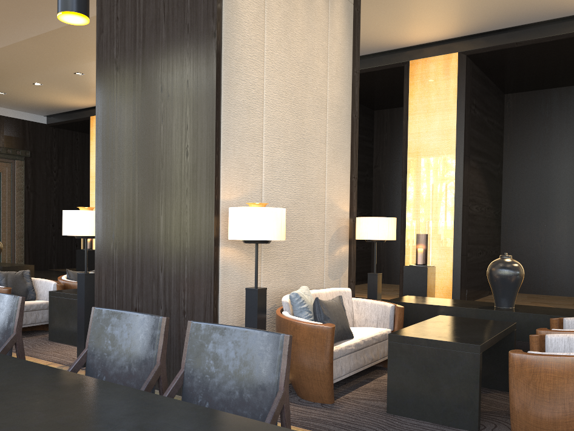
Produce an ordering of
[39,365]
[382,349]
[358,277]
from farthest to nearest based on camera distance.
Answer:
[358,277] > [382,349] > [39,365]

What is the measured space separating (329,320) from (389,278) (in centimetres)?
908

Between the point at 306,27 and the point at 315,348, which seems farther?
the point at 306,27

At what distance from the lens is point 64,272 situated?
1432 centimetres

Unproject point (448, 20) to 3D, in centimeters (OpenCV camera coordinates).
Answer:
(242, -292, 830)

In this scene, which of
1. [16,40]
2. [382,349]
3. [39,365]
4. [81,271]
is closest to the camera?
[39,365]

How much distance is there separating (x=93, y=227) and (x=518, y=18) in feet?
22.8

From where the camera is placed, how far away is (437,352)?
325 cm

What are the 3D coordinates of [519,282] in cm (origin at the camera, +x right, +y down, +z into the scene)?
(205, 59, 471)

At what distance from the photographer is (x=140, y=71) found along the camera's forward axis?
4035mm

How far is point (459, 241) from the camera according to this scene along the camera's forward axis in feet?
29.3

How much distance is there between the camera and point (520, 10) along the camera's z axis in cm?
788

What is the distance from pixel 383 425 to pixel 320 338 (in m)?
0.67

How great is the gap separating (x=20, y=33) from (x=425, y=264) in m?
7.31

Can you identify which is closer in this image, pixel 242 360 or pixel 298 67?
pixel 242 360

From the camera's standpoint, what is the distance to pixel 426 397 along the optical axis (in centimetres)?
327

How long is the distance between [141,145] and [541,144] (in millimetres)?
9360

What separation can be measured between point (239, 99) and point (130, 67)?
3.01ft

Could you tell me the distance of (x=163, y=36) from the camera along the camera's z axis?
3.91 meters

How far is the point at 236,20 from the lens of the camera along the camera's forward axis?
385cm

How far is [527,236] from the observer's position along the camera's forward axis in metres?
11.0

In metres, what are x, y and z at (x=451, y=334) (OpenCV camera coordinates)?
(1.06, 0.77, 3.44)
